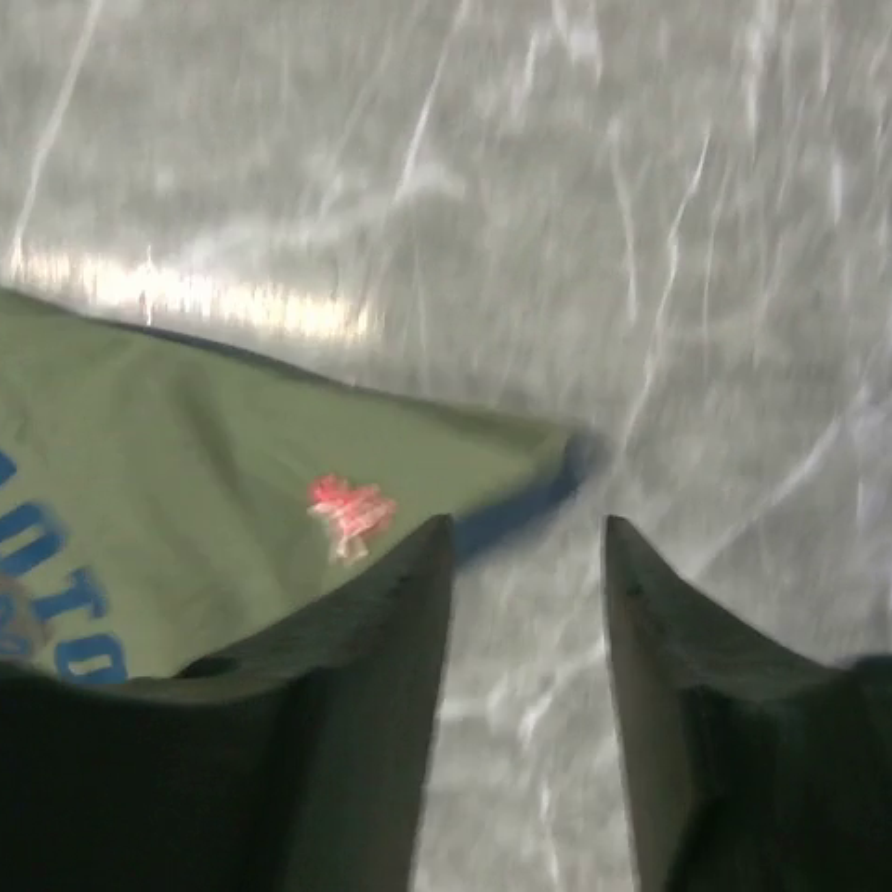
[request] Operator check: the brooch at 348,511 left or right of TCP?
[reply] Hmm, left.
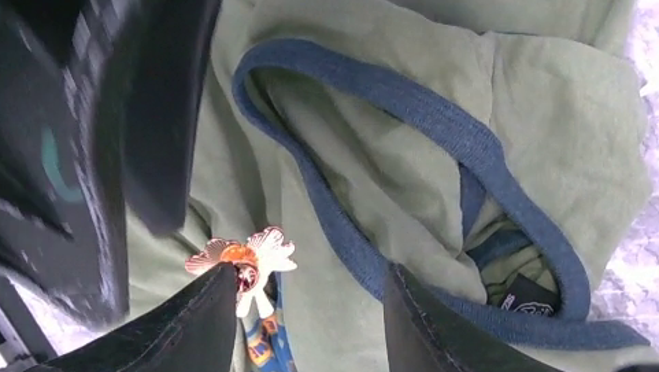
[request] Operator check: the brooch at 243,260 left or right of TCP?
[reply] Hmm, left.
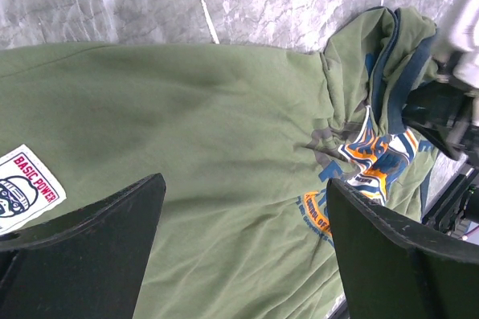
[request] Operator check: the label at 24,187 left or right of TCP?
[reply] Hmm, left.
